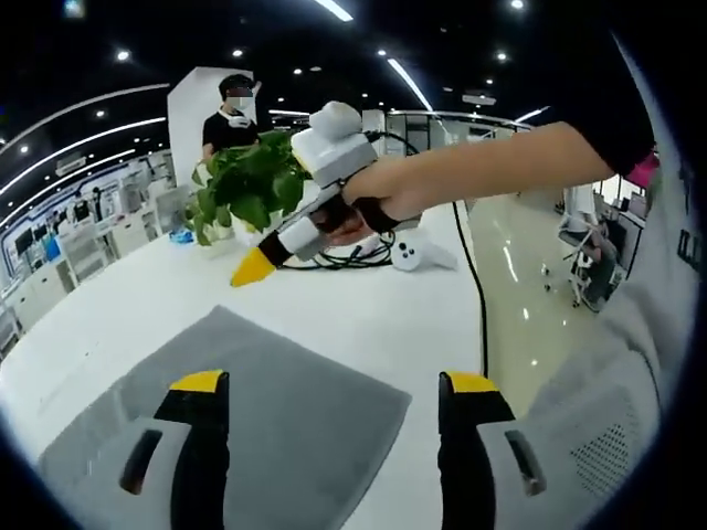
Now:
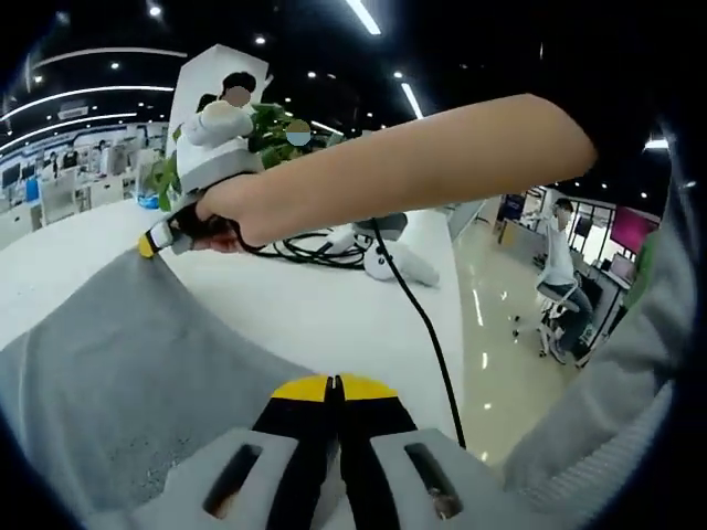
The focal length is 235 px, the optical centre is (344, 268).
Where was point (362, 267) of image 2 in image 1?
[390, 262]
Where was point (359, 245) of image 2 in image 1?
[385, 241]
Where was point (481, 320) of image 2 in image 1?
[515, 276]
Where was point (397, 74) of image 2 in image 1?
[380, 52]
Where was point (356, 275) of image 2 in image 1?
[386, 271]
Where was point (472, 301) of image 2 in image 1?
[504, 259]
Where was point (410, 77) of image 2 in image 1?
[394, 52]
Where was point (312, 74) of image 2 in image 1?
[297, 71]
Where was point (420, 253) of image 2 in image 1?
[439, 235]
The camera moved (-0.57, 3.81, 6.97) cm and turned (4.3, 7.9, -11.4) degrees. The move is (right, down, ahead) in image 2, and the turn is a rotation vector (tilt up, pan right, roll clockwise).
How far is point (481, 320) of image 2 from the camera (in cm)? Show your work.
In image 1: (515, 276)
Lens distortion: too large to triangulate
Depth by eye ≈ 189.8 cm
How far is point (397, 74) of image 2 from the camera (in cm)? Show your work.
In image 1: (380, 52)
Lens distortion: too large to triangulate
Depth by eye ≈ 289.2 cm
